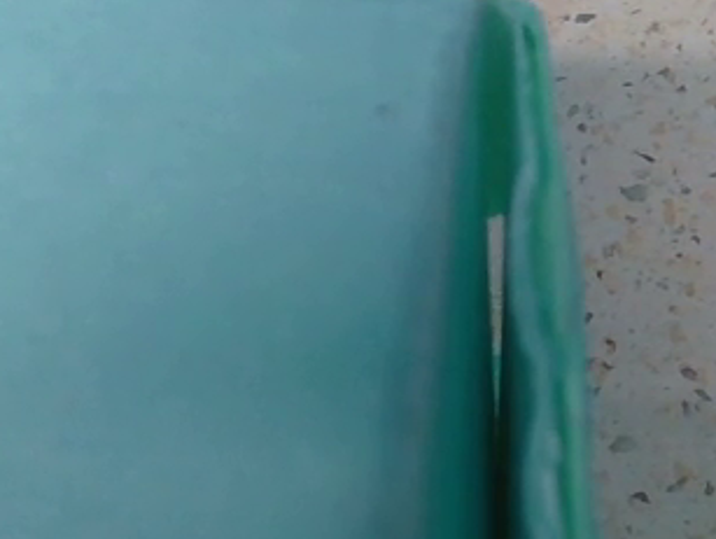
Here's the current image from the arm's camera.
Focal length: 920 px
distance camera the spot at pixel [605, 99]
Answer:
Depth: 158 mm.
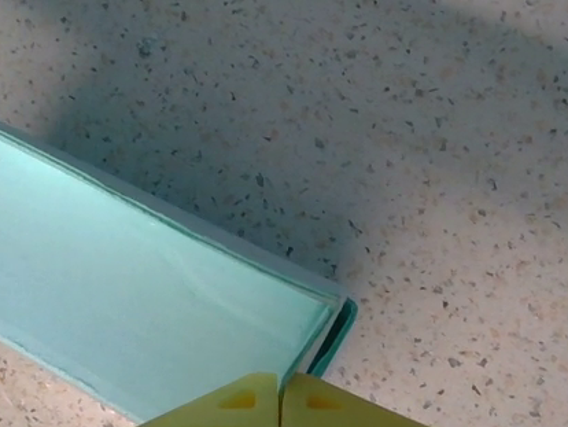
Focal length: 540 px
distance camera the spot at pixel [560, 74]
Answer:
Depth: 187 mm.
